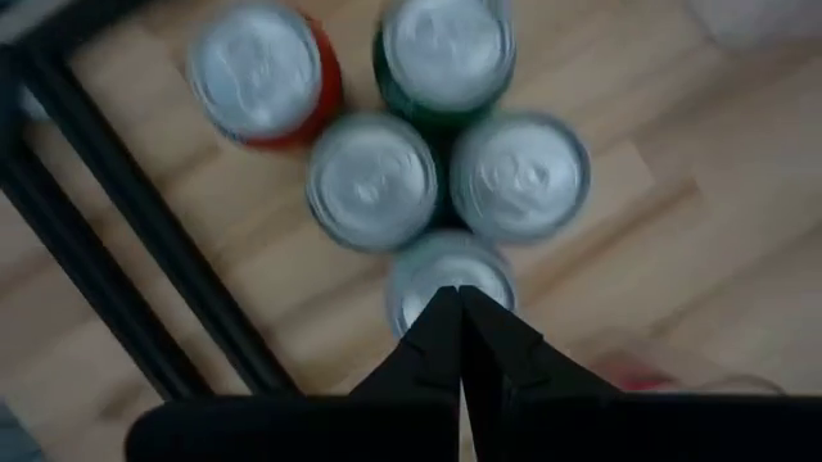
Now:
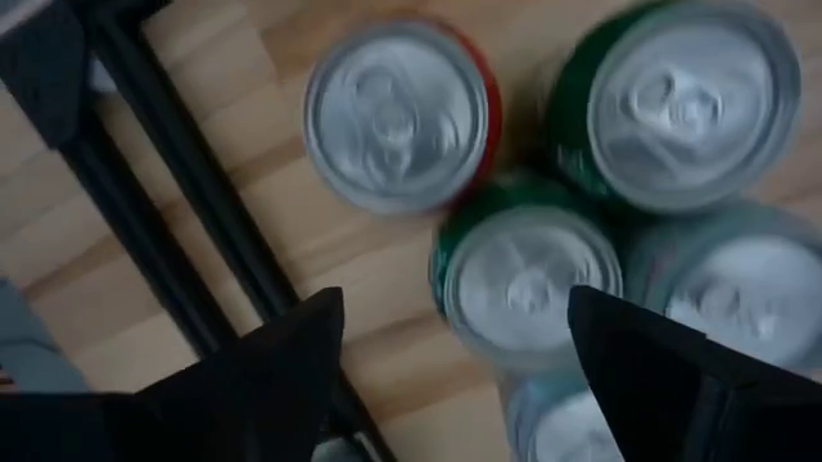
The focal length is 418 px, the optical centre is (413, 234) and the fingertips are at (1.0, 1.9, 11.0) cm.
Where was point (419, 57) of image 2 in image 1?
[271, 27]
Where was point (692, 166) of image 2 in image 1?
[462, 68]
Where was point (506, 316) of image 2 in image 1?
[357, 204]
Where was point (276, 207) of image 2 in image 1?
[197, 205]
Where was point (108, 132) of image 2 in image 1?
[39, 158]
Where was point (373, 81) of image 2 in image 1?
[240, 44]
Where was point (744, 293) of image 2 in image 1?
[519, 159]
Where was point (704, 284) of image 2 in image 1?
[494, 158]
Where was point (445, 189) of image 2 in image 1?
[299, 114]
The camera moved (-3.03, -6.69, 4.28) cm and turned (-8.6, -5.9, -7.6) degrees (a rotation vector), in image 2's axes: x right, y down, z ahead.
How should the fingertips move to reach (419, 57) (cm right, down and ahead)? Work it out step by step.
In image 1: (271, 27)
Lens distortion: small
With the camera's turn undone = (271, 27) rotated by (8.6, 5.9, 7.6) degrees = (341, -67)
Disparity in y = -67 - 57 = -124 px
Pixels from centre = -67 - 234 = -301 px
Depth = (focal length · move down - pixels from centre · move ahead) / disparity = (418 · (-6.69) - (-301) · 4.28) / (-124) = (-2796.42 - (-1288.28)) / (-124) = -1508.14 / (-124) = 12.2 cm
Right of the camera = (x - centre x) · depth / focal length = (419 - 413) · 12.2 / 418 = 0.2 cm
Down from the camera = (y - centre y) · depth / focal length = (57 - 234) · 12.2 / 418 = -5.2 cm
From the fingertips = (right, down, depth) - fingertips = (0.2, -5.2, 12.2) - (1.0, 1.9, 11.0) = (-0.8, -7.1, 1.2) cm
Would closing now pinch that exact spot? no
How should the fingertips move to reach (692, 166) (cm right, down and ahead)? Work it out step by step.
In image 1: (462, 68)
Lens distortion: small
With the camera's turn undone = (462, 68) rotated by (8.6, 5.9, 7.6) degrees = (540, -2)
Disparity in y = -2 - 166 = -168 px
Pixels from centre = -2 - 234 = -236 px
Depth = (focal length · move down - pixels from centre · move ahead) / disparity = (418 · (-6.69) - (-236) · 4.28) / (-168) = (-2796.42 - (-1010.08)) / (-168) = -1786.34 / (-168) = 10.6 cm
Right of the camera = (x - centre x) · depth / focal length = (692 - 413) · 10.6 / 418 = 7.1 cm
Down from the camera = (y - centre y) · depth / focal length = (166 - 234) · 10.6 / 418 = -1.7 cm
From the fingertips = (right, down, depth) - fingertips = (7.1, -1.7, 10.6) - (1.0, 1.9, 11.0) = (6.1, -3.6, -0.4) cm
Would closing now pinch that exact spot? no
